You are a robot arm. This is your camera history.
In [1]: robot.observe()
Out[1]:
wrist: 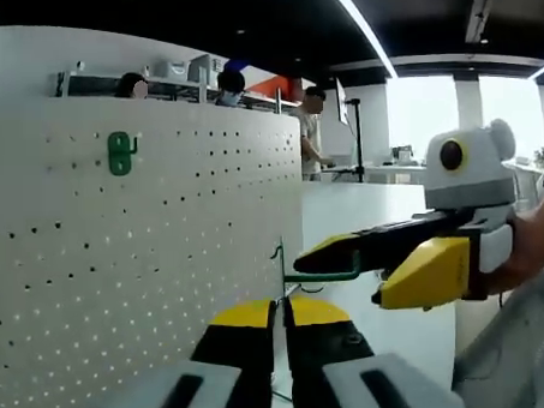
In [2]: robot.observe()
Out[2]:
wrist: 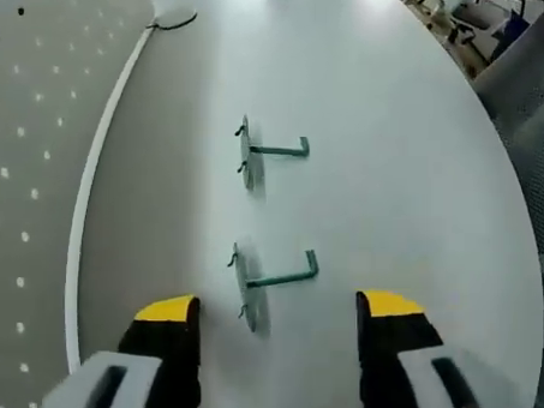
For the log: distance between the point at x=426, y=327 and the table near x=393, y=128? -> 142 mm.
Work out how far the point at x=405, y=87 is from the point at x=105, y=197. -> 253 mm.
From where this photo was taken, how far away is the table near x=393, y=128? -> 165 mm.
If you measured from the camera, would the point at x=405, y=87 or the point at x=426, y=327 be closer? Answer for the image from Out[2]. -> The point at x=426, y=327.
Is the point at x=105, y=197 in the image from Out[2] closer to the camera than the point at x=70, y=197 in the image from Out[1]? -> Yes.
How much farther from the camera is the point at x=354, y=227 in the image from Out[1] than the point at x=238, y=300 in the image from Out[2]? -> 813 mm.
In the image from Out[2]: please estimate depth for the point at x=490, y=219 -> 136 mm.
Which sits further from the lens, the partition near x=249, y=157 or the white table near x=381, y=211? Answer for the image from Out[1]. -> The white table.
